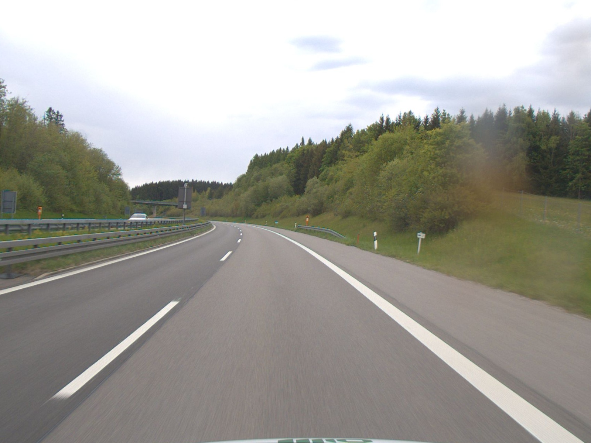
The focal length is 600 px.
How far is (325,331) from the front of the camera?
8316mm

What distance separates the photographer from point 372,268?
19018 mm

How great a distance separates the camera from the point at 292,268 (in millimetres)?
19045

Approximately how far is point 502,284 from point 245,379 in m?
9.96

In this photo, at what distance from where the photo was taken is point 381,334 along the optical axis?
316 inches

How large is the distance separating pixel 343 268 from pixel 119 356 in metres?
13.0

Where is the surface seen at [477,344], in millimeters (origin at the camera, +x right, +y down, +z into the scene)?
(2260, 1461, 7445)

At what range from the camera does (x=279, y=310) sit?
10.2 m

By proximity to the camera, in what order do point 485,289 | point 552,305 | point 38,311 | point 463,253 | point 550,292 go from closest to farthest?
point 38,311 < point 552,305 < point 550,292 < point 485,289 < point 463,253

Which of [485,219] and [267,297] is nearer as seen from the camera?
[267,297]

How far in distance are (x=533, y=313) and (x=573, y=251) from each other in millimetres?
13008

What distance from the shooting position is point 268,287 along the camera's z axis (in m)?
13.6

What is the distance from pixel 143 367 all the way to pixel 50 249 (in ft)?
40.9

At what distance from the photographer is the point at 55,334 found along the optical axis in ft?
26.3

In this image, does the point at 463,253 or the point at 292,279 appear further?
the point at 463,253

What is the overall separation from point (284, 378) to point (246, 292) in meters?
6.83

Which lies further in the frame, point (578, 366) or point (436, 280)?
point (436, 280)

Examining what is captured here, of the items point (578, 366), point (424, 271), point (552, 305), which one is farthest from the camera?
point (424, 271)

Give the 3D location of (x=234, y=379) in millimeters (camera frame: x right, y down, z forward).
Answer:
(-585, 1449, 5749)

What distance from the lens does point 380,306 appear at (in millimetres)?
10644

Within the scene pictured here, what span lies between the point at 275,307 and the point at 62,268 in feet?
32.1

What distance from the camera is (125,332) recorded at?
26.5 feet

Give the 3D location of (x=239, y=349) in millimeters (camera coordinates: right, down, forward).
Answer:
(-657, 1434, 7043)
